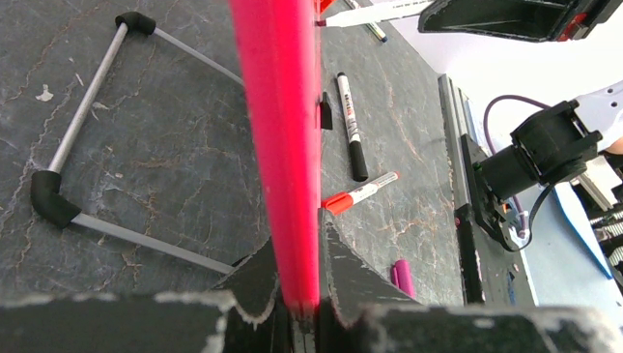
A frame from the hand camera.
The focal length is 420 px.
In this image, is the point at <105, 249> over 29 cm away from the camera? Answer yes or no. No.
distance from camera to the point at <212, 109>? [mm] ~281 mm.
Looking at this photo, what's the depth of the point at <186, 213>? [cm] ~22.5 cm.
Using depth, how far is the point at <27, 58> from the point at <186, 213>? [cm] ~10.9 cm.
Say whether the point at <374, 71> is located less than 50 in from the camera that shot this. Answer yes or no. Yes.
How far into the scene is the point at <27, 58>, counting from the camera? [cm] ~20.4 cm.
